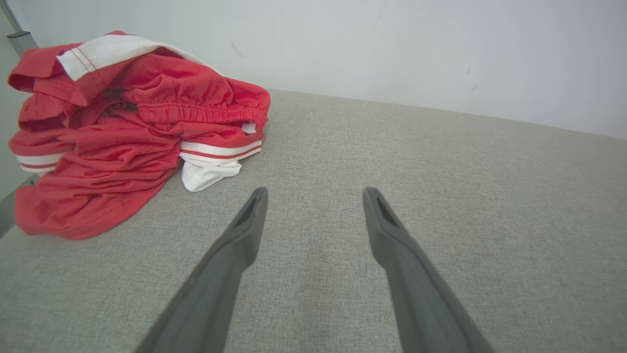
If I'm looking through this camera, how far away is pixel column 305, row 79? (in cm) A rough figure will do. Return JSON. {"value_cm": 56}
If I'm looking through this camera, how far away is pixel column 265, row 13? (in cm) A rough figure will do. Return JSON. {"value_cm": 48}
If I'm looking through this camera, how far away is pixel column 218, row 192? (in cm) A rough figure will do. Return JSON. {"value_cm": 22}
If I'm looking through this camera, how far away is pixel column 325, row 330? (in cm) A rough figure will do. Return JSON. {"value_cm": 16}
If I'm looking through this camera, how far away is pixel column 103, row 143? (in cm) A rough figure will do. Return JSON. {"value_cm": 19}
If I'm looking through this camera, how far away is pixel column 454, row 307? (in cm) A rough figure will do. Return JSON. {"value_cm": 6}
